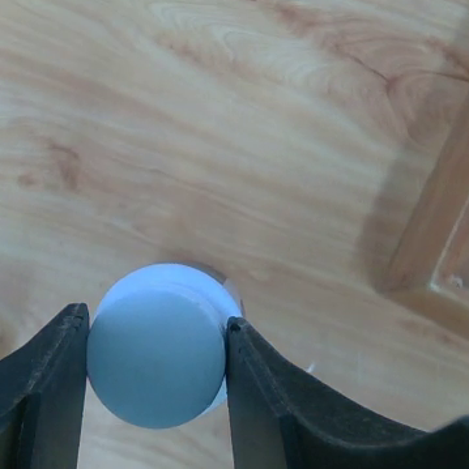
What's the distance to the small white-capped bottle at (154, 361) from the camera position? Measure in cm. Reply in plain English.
Seen from the camera, the small white-capped bottle at (154, 361) lies at a depth of 13.4cm.
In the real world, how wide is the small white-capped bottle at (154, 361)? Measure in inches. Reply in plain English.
The real width of the small white-capped bottle at (154, 361) is roughly 1.4in.
